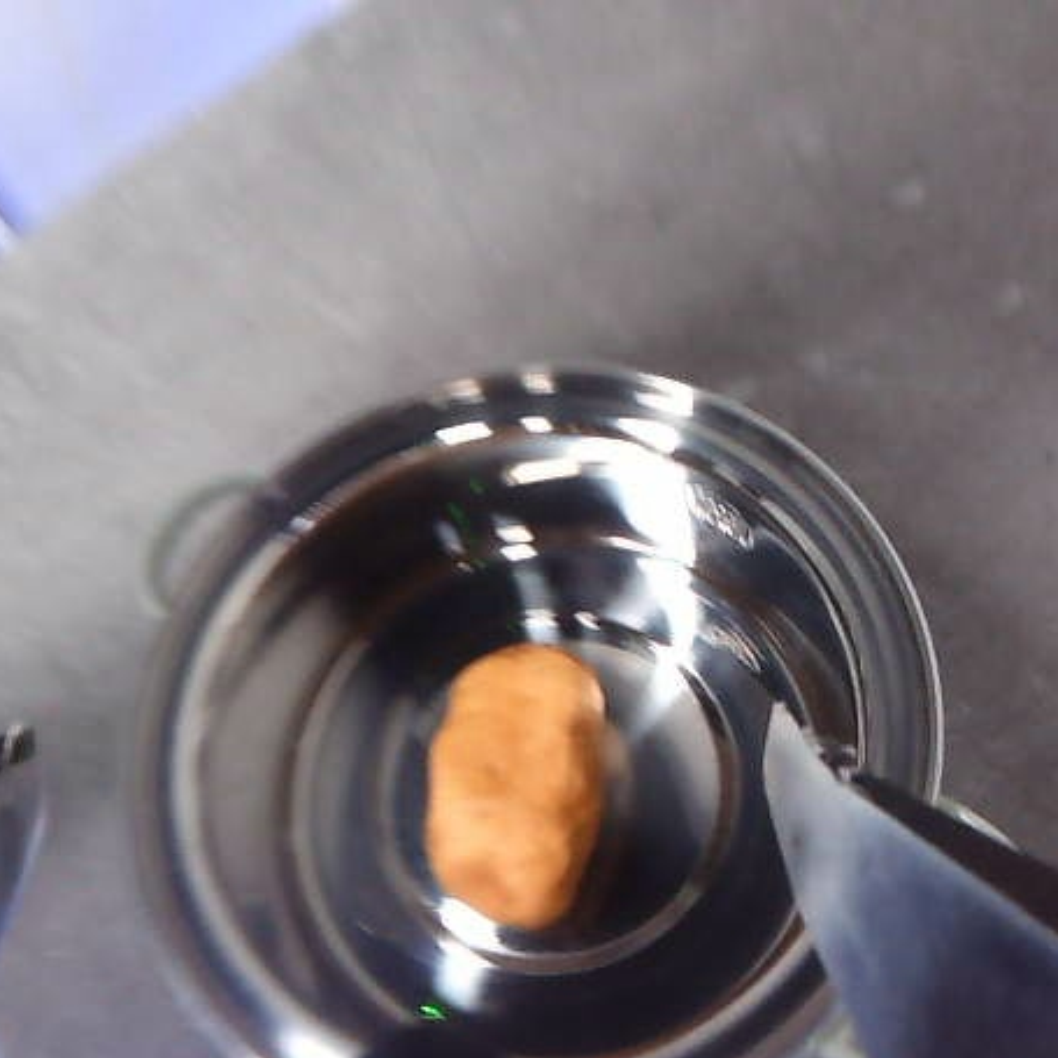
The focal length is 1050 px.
Quick check: width of the potato at (517, 784)?
Approximately 2.3 in
Which is farther from the spot the photo was taken from, the open steamer at (326, 582) or the potato at (517, 784)?
The open steamer
Estimate the physical length of the potato at (517, 784) from the picture.
Approximately 3.5 in
